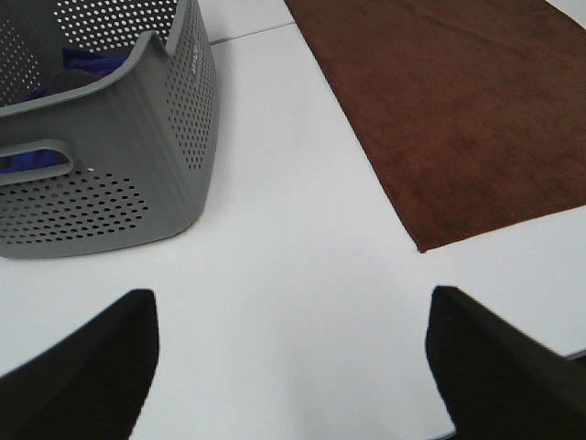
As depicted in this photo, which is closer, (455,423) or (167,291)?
(455,423)

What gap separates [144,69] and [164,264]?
19.2 cm

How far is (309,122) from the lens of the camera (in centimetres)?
55.0

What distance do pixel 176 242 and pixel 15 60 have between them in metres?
0.337

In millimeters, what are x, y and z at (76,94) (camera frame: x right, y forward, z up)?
(-144, 306, 71)

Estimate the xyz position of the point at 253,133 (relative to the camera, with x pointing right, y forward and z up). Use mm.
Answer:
(-47, 553, 82)

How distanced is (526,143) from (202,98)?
0.348 meters

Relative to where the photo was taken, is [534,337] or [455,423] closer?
[455,423]

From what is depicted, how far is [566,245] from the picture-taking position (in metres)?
0.397

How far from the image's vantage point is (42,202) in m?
0.392

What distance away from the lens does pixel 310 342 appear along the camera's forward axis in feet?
1.224

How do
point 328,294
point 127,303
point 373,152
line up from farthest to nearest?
point 373,152
point 328,294
point 127,303

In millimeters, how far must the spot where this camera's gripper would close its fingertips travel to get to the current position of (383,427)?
252

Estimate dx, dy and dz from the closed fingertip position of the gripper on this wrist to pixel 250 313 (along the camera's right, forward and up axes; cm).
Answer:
(-3.6, 27.7, -6.8)

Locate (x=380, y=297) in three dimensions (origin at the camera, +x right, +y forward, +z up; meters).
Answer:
(0.077, 0.390, -0.084)

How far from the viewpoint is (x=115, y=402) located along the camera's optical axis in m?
0.094

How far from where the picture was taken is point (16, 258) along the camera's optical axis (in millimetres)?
478

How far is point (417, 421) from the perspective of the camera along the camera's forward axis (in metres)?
0.325

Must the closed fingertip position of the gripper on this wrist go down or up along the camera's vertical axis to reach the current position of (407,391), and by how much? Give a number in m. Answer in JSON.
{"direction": "down", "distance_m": 0.111}

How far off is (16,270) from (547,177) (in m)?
0.540

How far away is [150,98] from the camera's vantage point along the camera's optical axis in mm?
356

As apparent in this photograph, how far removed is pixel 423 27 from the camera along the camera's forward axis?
25.33 inches

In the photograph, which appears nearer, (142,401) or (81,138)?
(142,401)

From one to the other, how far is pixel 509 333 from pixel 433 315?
26 mm

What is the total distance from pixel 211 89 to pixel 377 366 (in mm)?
359

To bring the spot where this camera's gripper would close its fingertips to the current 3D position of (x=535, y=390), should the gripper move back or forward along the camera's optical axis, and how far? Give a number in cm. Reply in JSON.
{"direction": "back", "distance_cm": 4.7}

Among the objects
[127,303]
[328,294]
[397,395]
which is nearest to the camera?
[127,303]
